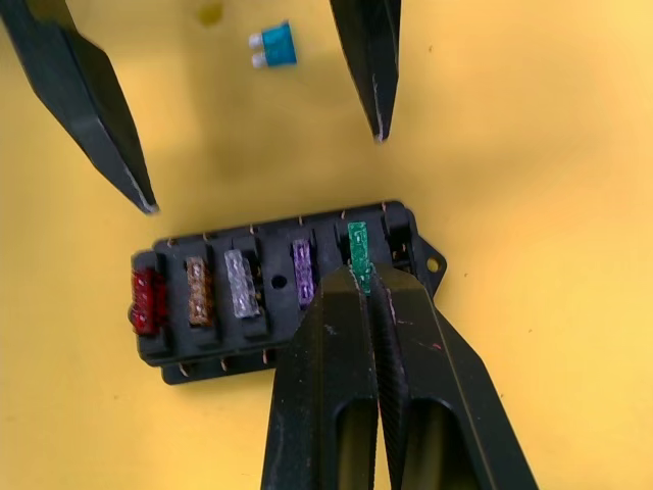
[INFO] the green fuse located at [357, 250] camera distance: 11 cm.
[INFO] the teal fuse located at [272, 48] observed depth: 16 cm.
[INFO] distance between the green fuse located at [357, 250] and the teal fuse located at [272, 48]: 10 cm.
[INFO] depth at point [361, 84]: 12 cm.
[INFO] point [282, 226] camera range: 13 cm.
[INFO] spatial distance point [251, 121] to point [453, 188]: 8 cm.
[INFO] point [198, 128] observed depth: 16 cm.
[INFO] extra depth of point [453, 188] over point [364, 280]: 5 cm.
